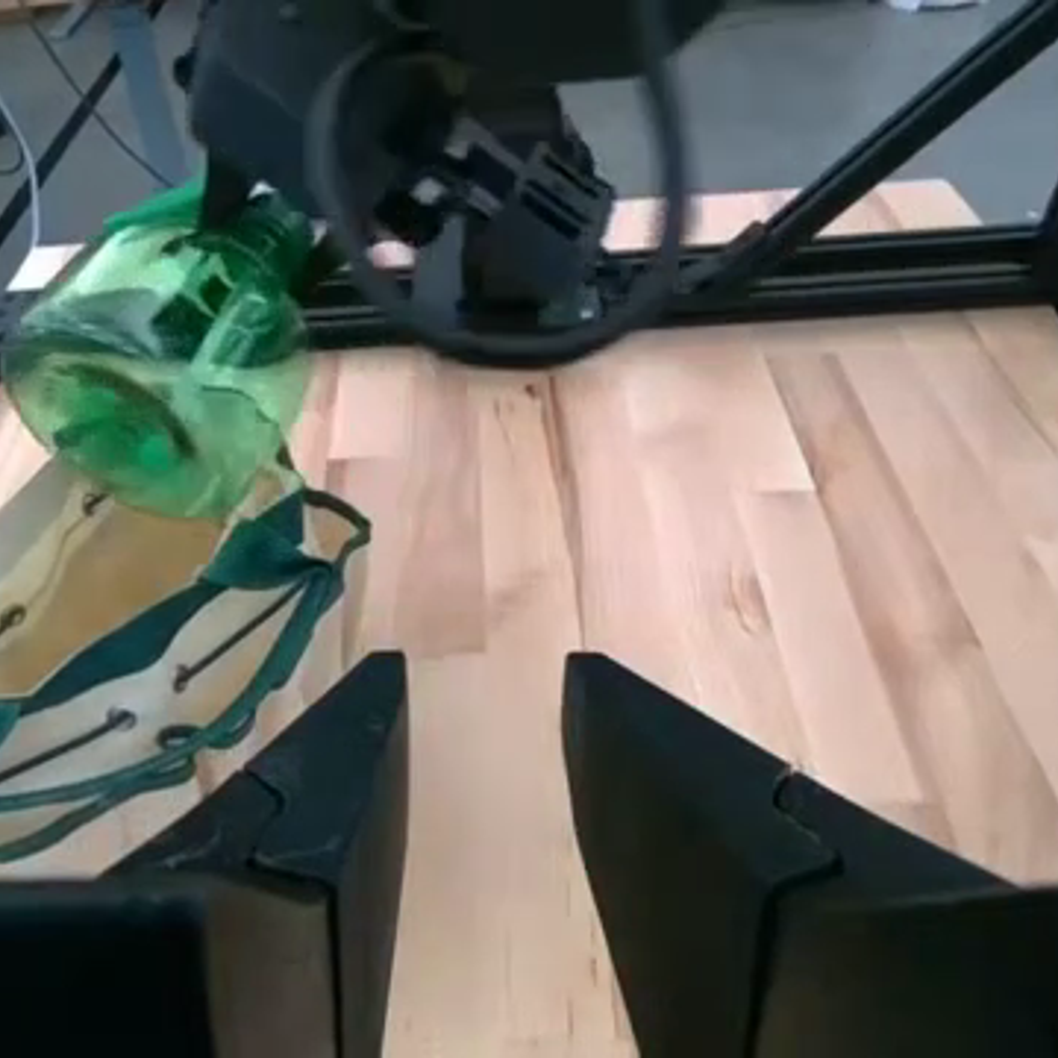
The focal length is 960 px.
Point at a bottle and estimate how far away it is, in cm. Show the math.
Pixel: (157, 354)
Endpoints: (74, 261), (292, 417)
Size in the image = √((292 − 74)² + (417 − 261)²) = 268 px
True size ≈ 8.4 cm
Depth = focal length × true size / size in the image = 960 × 8.4 / 268 = 30.1 cm
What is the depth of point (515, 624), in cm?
47.8
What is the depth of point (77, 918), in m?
0.035
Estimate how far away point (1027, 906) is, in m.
0.037
